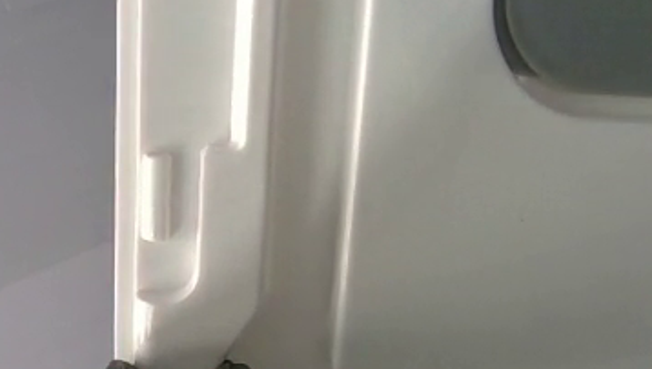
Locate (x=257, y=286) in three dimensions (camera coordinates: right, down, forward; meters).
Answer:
(-0.012, 0.018, 0.140)

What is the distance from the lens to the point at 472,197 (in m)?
0.14

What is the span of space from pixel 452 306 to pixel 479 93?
1.47 inches

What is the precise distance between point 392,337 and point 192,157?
1.92 inches

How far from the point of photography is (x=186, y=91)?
135 millimetres

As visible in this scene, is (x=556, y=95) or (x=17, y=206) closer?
(x=556, y=95)

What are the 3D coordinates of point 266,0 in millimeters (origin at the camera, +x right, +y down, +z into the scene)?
(-10, -29, 132)

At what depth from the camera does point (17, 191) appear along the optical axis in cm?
83.8

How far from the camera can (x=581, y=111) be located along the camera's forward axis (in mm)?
141

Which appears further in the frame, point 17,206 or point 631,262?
point 17,206

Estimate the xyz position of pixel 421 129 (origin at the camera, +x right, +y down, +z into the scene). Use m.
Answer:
(0.016, -0.009, 0.139)

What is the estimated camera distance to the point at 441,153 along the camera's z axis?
0.459 feet

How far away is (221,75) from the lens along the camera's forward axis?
0.443 ft

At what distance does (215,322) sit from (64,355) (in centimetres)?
86.1

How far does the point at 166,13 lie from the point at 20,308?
2.990ft

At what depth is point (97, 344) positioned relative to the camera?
0.94 m

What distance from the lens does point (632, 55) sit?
14.1 centimetres

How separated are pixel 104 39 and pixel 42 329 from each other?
1.314 ft

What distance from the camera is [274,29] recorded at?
134 mm

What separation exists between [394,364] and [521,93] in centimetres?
5.2
